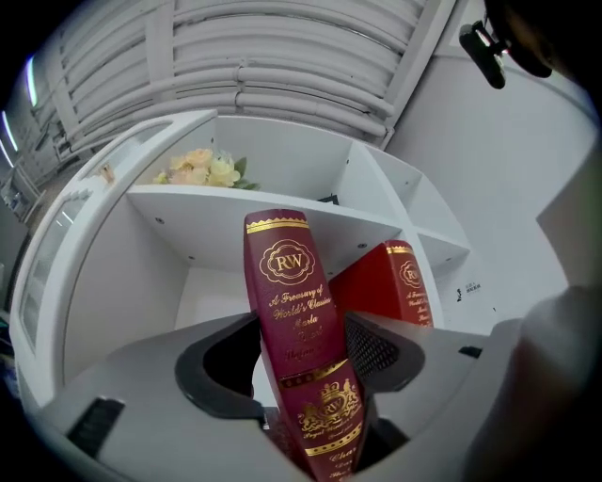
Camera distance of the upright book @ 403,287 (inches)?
approx. 4.6 in

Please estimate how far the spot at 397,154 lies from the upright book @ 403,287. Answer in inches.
approx. 48.4 in

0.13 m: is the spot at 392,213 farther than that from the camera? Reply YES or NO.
YES

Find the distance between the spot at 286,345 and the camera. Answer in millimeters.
approx. 69 mm

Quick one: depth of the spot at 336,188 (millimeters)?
approx. 433 mm

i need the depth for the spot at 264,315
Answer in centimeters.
approx. 7.4 cm

